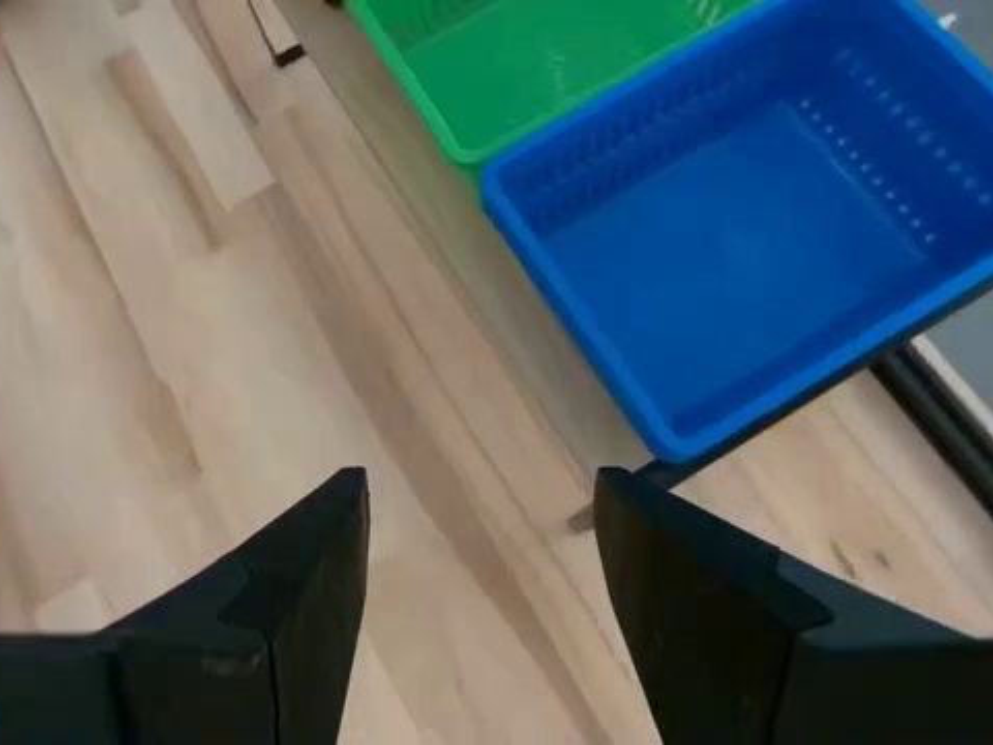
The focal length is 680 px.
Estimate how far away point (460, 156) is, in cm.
23.2
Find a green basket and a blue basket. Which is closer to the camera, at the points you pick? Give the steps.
Green basket: pixel (499, 63), depth ≈ 31.1 cm
Blue basket: pixel (807, 185), depth ≈ 26.6 cm
Compare the depths: 26.6 < 31.1
Answer: blue basket
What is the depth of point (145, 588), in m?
0.419
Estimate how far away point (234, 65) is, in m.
0.517
